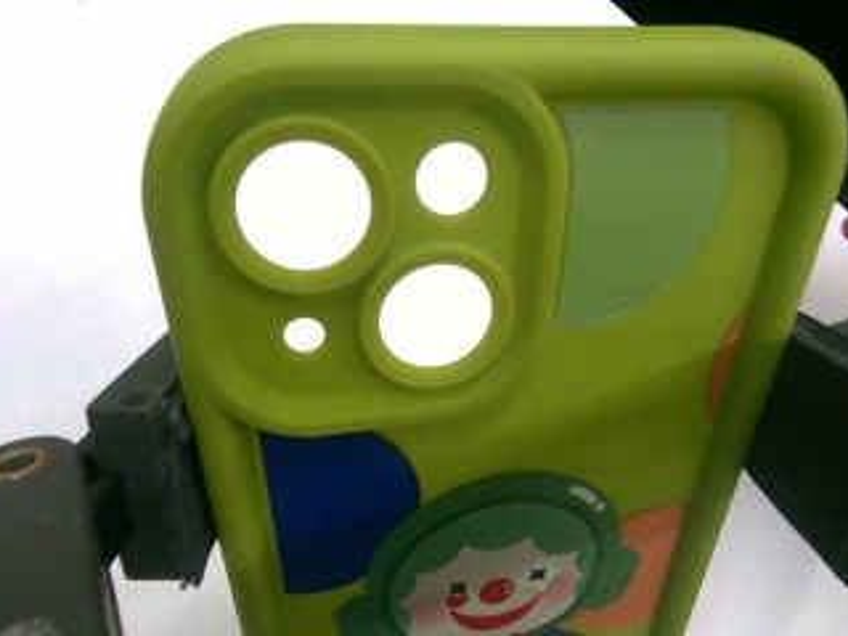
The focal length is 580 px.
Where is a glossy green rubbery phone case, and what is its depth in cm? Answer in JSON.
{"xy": [483, 494], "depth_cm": 7.2}
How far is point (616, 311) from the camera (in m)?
0.06
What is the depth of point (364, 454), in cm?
6.7
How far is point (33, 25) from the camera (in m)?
0.25
